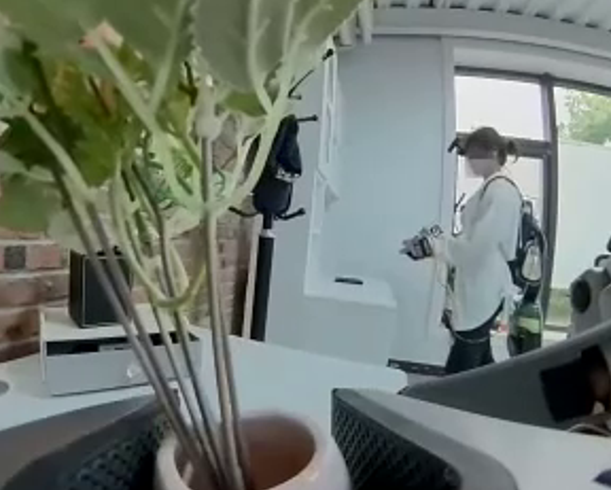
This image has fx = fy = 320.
Tell me the distance between the camera and the surface at (348, 187). I need it in feet. Just the number.
Answer: 8.1
What's the depth of the surface at (96, 64) in this frame? I need it in feet. Just the number.
Answer: 0.2
In terms of distance from the camera, by what margin does the surface at (537, 208) exceed the surface at (478, 24)? I need it in feet. Just the number.
Answer: 1.1
Tell me the distance from the viewpoint to the surface at (478, 98). I need it in feet. Just the number.
Answer: 8.4
Please tell me the depth of the surface at (438, 45) as seen from the camera. I need it in feet. Just the number.
Answer: 7.8
Based on this photo, what's the distance between the surface at (478, 98) and the surface at (348, 187)? I need it in feet. Just the number.
Answer: 4.8
